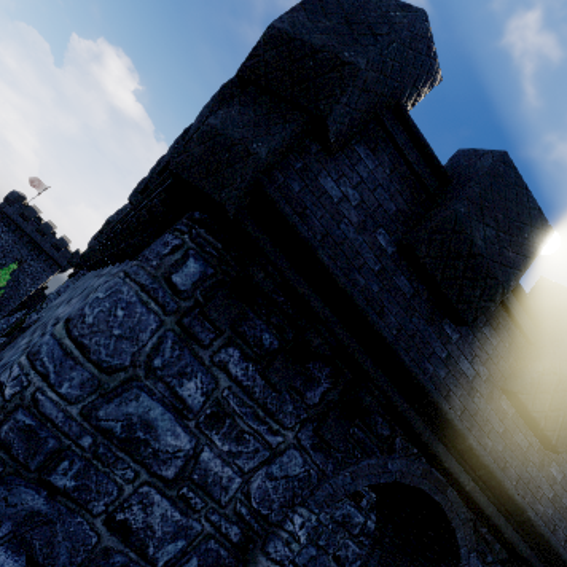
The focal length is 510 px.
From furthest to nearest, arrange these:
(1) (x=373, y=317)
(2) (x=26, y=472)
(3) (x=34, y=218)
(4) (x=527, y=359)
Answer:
1. (3) (x=34, y=218)
2. (4) (x=527, y=359)
3. (1) (x=373, y=317)
4. (2) (x=26, y=472)

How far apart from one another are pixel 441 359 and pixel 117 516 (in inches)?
158

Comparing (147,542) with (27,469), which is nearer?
(27,469)

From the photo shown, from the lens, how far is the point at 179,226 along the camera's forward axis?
5854 millimetres

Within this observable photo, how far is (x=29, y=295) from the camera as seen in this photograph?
71521 mm

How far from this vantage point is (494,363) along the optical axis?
6.64m

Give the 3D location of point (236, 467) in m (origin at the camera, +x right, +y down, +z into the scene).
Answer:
(-0.50, 2.04, 5.76)

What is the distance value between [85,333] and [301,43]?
377cm

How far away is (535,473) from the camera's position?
6.96 metres

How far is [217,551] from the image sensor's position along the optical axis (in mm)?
5676

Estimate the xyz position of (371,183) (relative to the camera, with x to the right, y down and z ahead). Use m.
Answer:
(1.05, -1.17, 5.87)

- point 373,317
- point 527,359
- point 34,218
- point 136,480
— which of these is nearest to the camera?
point 136,480

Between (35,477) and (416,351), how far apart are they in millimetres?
4191

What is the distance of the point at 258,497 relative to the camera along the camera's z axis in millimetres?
5860

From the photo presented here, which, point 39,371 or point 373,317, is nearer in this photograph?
point 39,371

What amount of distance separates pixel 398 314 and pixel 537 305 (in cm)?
288

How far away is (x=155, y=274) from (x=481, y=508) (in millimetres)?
5236

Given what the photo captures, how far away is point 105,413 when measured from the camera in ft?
17.2

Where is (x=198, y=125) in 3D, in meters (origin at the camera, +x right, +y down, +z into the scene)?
(-1.25, -2.40, 7.87)

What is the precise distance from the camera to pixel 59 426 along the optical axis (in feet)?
16.7

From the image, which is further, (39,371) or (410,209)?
(410,209)

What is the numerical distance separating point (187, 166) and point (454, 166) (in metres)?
3.62

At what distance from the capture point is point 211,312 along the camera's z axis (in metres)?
5.44
